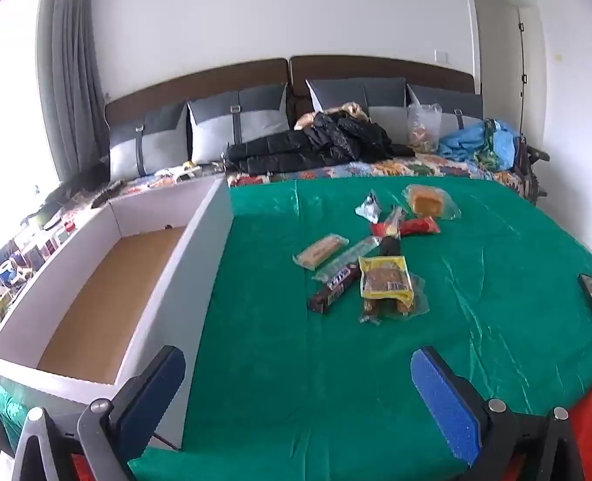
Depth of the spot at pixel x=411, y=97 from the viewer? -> That's 1.385 metres.
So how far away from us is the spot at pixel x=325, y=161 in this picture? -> It's 1.141 metres away.
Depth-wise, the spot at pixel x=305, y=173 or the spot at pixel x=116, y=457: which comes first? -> The spot at pixel x=116, y=457, by the look of it.
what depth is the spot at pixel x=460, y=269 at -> 0.380 metres from the camera.
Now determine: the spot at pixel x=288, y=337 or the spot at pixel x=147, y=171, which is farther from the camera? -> That's the spot at pixel x=147, y=171.
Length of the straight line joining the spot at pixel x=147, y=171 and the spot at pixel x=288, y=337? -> approx 1.472 metres
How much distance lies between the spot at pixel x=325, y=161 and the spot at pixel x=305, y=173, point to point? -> About 0.130 metres.
